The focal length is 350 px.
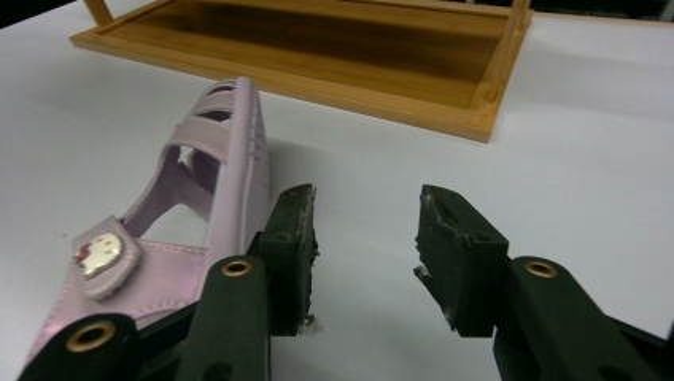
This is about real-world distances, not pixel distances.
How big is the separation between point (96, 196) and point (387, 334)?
0.664 ft

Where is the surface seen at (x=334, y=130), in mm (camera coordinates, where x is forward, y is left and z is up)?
(252, 1, 43)

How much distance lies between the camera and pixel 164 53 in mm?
348

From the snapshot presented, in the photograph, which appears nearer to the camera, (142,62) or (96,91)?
(96,91)

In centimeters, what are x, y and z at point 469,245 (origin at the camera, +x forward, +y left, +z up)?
(7.2, -2.8, -1.2)

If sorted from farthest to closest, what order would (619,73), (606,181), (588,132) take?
(619,73) → (588,132) → (606,181)

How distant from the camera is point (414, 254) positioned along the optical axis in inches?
6.95

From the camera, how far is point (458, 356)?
14.2cm

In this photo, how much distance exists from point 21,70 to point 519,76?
492 millimetres

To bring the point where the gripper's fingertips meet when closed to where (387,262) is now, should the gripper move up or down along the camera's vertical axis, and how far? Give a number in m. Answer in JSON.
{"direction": "down", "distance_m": 0.030}

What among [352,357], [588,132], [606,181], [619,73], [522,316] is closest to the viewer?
[522,316]

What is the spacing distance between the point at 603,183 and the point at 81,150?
1.162 ft

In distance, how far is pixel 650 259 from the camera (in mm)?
165

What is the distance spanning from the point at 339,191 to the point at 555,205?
122 mm

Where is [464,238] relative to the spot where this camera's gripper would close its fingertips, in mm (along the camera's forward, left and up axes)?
(-39, -19, -4)

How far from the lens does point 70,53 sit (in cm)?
38.7

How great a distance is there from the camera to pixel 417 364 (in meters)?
0.141

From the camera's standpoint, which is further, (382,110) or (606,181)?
(382,110)

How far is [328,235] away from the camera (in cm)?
18.9

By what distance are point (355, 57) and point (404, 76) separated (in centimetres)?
5.7

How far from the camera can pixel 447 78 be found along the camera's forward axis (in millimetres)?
282

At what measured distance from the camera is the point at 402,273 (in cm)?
17.0

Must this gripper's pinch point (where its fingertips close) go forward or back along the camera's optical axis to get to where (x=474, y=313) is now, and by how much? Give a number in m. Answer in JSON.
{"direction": "back", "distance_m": 0.036}

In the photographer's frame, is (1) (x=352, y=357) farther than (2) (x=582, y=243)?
No

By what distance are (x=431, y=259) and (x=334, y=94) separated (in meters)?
0.204

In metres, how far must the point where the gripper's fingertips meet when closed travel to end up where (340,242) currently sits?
0.076

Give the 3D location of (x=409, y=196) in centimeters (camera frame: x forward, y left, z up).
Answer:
(20.4, -4.3, -0.3)
